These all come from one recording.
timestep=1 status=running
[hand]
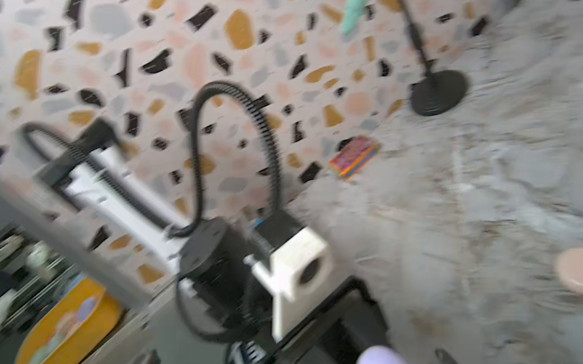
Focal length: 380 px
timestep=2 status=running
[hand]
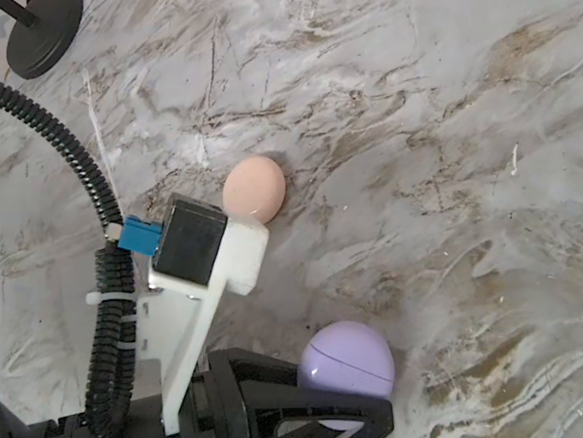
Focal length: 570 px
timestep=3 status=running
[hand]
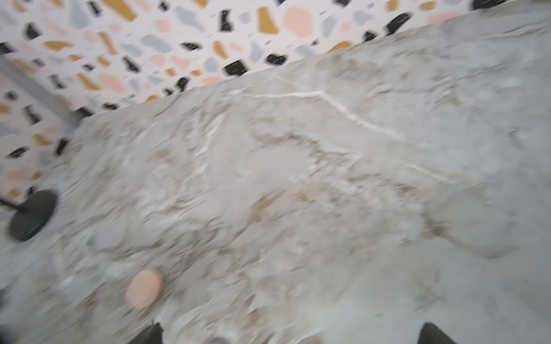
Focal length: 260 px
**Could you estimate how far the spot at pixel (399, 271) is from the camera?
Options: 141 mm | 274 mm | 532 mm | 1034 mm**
274 mm

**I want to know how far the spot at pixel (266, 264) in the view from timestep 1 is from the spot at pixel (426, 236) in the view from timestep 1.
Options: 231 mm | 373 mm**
373 mm

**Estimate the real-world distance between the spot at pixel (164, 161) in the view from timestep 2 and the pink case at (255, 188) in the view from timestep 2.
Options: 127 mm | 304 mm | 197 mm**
127 mm

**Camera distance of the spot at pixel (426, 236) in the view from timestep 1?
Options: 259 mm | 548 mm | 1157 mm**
548 mm

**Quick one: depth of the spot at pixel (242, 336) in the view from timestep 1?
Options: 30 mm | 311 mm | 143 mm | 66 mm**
311 mm

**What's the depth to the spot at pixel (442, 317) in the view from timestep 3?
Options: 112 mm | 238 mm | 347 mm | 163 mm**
238 mm

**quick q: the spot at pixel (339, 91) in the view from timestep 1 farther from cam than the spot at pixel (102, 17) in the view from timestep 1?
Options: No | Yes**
Yes

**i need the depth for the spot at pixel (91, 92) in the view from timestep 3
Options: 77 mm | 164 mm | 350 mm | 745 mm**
745 mm

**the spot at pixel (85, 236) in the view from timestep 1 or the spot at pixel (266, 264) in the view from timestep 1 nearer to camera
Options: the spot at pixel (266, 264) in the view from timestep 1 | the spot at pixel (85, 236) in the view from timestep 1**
the spot at pixel (266, 264) in the view from timestep 1

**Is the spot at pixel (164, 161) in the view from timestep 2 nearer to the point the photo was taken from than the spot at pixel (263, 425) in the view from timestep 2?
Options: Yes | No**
No

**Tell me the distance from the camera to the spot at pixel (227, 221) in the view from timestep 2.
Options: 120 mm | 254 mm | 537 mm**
254 mm

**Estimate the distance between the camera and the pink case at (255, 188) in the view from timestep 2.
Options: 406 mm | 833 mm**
406 mm

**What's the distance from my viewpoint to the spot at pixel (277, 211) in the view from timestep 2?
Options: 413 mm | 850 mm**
413 mm

